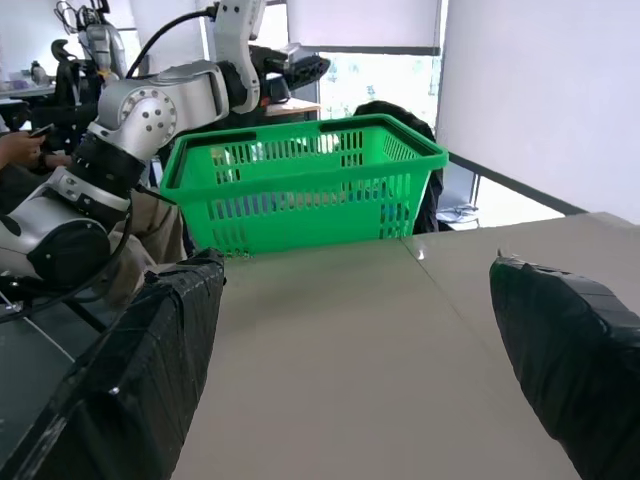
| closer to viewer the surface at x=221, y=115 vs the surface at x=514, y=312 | surface at x=514, y=312 |
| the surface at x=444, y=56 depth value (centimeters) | 126.0 |
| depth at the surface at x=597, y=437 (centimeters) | 6.6 |
